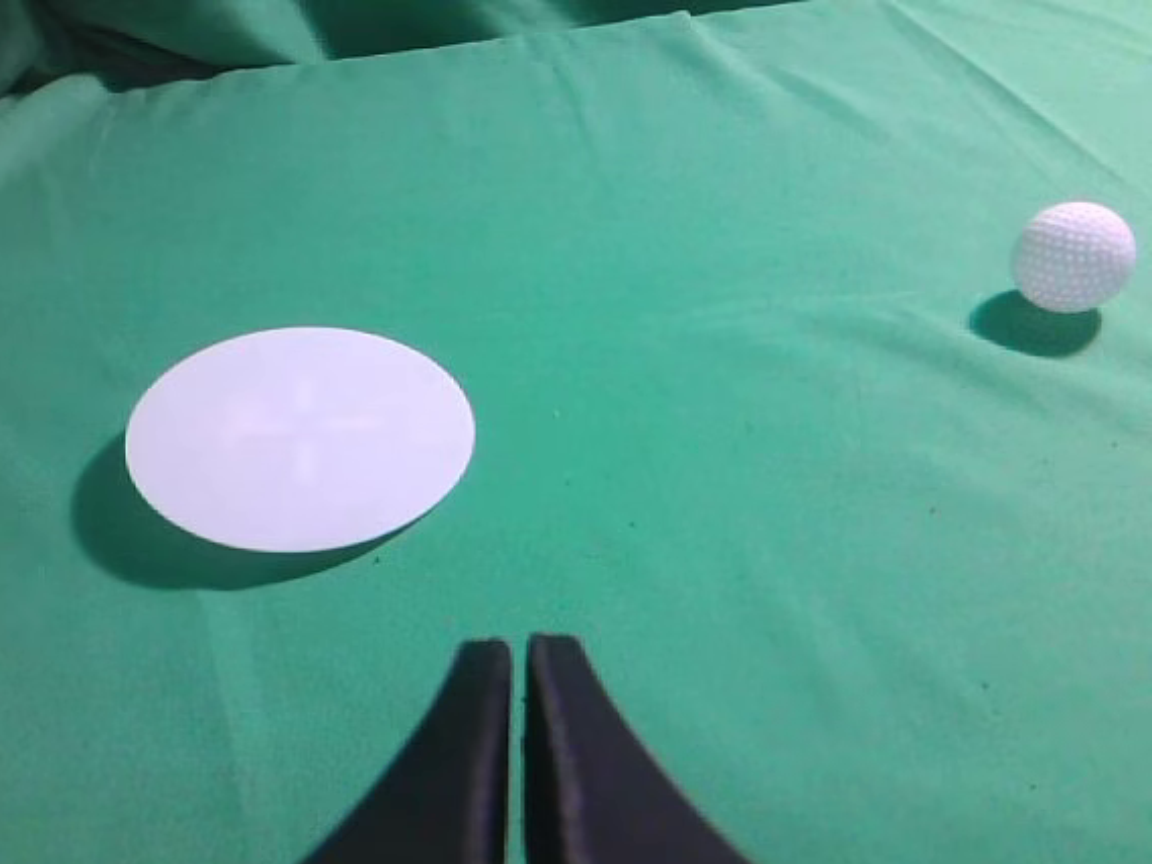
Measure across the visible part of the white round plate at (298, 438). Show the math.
Actual size ≈ 11.8 cm
Edges: (126, 440), (474, 440)
Apparent size = 474 - 126 = 348 px
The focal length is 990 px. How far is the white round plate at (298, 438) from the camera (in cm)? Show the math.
Depth = focal length × actual size / apparent size = 990 × 11.8 / 348 = 33.6 cm
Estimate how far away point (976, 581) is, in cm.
28.3
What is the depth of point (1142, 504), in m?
0.300
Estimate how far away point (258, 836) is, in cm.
24.0
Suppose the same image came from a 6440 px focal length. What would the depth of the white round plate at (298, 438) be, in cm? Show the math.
Depth = focal length × actual size / apparent size = 6440 × 11.8 / 348 = 218.4 cm
